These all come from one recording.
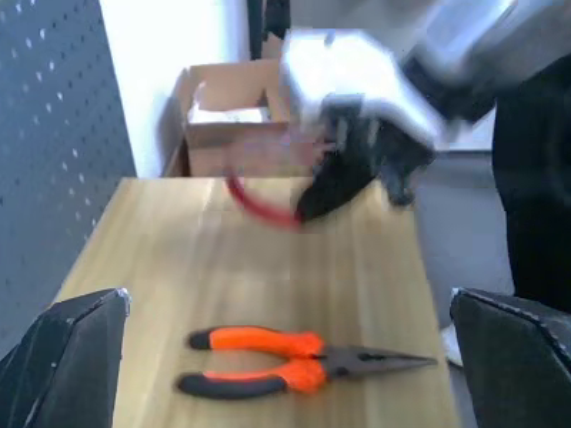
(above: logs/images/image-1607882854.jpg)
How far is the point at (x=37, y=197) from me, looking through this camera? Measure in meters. 0.397 m.
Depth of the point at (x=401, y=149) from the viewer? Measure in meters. 0.328 m.
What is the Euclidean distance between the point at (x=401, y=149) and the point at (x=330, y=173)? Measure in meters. 0.043 m.
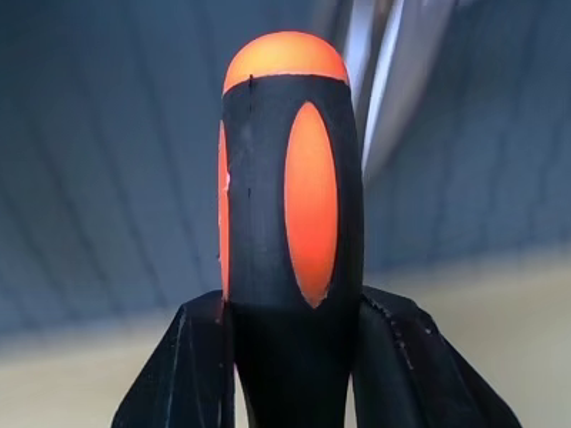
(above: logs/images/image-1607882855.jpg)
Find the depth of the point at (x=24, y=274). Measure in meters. 0.281 m.
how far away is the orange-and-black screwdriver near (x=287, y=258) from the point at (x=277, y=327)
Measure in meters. 0.011 m.
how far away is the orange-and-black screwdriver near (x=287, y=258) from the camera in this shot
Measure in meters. 0.087 m.
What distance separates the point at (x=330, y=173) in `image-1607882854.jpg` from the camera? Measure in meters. 0.342 m.
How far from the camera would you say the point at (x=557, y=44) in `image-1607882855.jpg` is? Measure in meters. 0.227 m.
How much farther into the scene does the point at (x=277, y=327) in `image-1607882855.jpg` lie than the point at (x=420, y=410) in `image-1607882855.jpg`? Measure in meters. 0.021 m.
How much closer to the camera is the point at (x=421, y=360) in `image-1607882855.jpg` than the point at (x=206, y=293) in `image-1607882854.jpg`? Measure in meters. 0.350 m.
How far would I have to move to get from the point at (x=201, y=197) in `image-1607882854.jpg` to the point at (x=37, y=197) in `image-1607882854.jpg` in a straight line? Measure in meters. 0.175 m.
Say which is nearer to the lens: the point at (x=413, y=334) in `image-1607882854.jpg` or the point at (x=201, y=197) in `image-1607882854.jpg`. The point at (x=413, y=334) in `image-1607882854.jpg`.
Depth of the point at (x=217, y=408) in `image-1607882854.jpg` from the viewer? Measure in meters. 0.336 m.
